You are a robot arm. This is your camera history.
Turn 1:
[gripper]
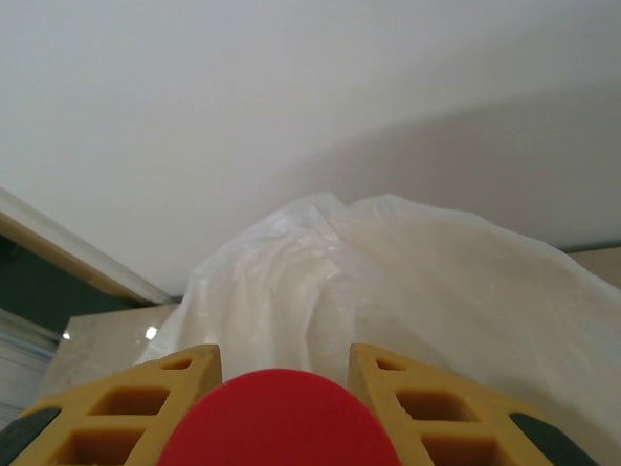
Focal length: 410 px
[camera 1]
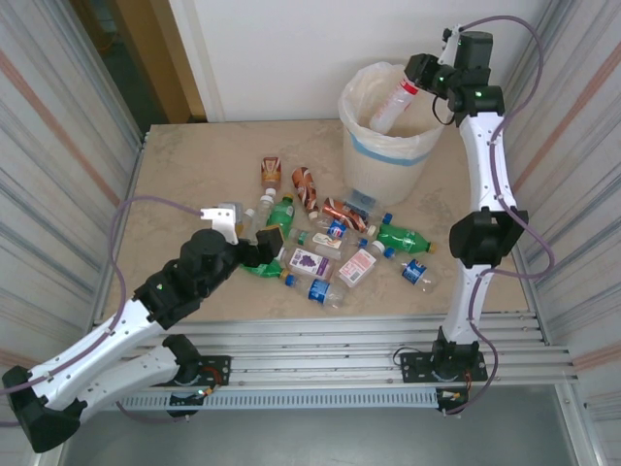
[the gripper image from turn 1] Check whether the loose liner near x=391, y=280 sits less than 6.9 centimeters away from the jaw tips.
no

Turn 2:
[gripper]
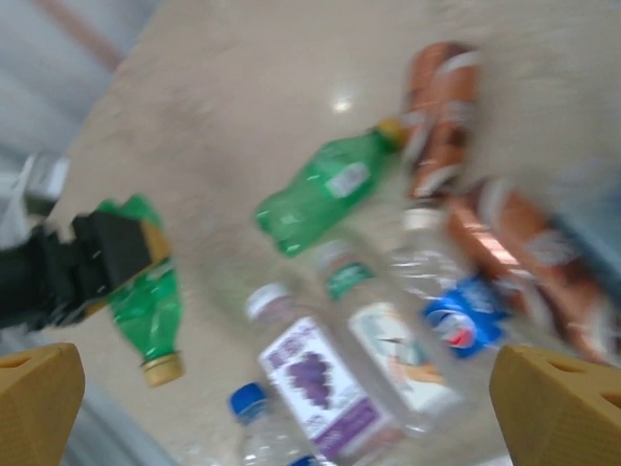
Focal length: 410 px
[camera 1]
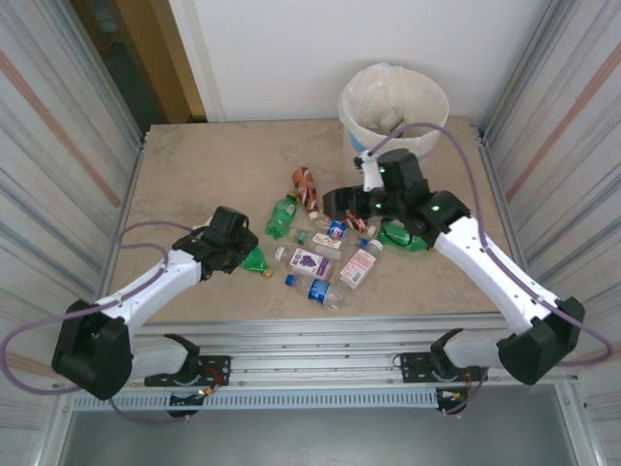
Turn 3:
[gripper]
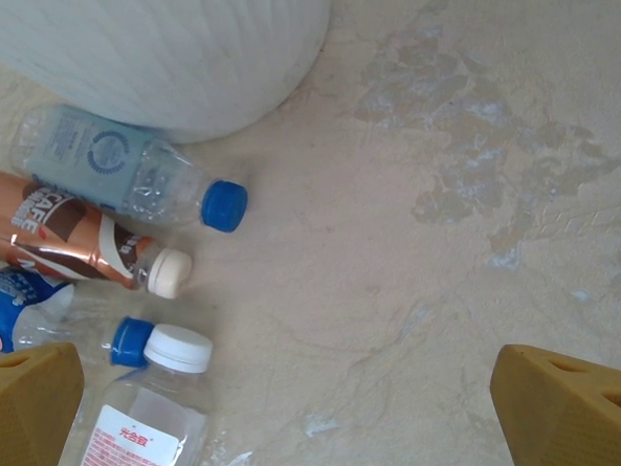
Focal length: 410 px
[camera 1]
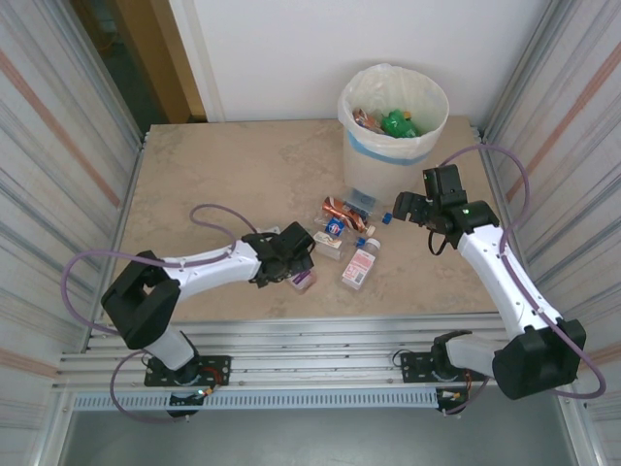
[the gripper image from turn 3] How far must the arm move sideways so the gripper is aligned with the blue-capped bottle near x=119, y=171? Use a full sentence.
Seen from the wrist camera, the blue-capped bottle near x=119, y=171 is offset from the fingertips by 10.6 centimeters to the left.

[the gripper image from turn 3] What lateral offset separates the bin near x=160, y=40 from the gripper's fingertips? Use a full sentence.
Seen from the wrist camera, the bin near x=160, y=40 is offset from the fingertips by 5.6 centimeters to the left.

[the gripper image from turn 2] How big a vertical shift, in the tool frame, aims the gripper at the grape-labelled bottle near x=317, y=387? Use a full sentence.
On the wrist cam picture, the grape-labelled bottle near x=317, y=387 is away from where the fingers aim, vertically, by 18.5 centimeters down.

